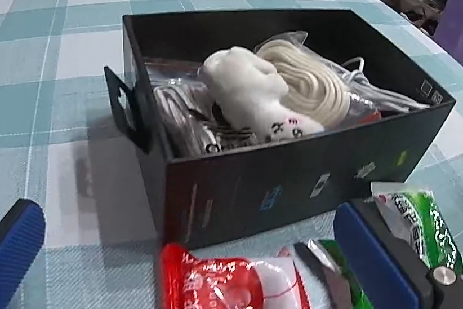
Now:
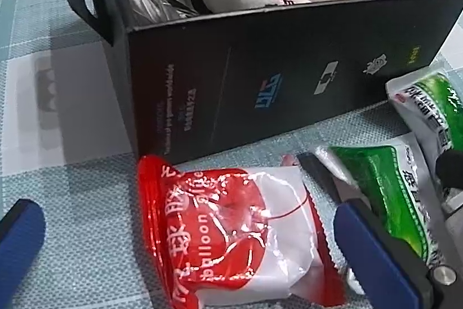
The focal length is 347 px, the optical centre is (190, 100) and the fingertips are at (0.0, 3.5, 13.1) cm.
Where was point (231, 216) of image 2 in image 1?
[234, 294]
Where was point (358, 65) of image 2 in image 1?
[350, 171]
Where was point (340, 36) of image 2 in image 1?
[333, 153]
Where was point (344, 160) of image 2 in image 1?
[330, 251]
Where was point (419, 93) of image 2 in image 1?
[400, 197]
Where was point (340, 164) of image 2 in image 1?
[327, 254]
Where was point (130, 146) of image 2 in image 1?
[156, 233]
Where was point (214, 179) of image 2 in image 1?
[223, 266]
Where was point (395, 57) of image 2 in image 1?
[384, 162]
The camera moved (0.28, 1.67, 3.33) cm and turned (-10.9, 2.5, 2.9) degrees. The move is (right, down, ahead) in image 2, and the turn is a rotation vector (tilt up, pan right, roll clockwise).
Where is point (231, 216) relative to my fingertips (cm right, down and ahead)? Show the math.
Match in image 1: (234, 294)
Lens distortion: too large to triangulate
Estimated depth ≈ 10.8 cm
Right of the camera ≈ 1.3 cm
Down from the camera ≈ 3.8 cm
Offset = (right, down, depth) - fingertips = (1.3, 3.8, 10.8) - (0.0, 3.5, 13.1) = (1.3, 0.3, -2.3) cm
If I closed now, would that point be between the fingertips? yes
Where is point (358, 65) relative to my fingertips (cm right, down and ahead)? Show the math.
Match in image 1: (350, 171)
Lens distortion: too large to triangulate
Estimated depth ≈ 13.8 cm
Right of the camera ≈ 7.3 cm
Down from the camera ≈ -1.6 cm
Offset = (right, down, depth) - fingertips = (7.3, -1.6, 13.8) - (0.0, 3.5, 13.1) = (7.3, -5.1, 0.7) cm
If I closed now, would that point be between the fingertips? no
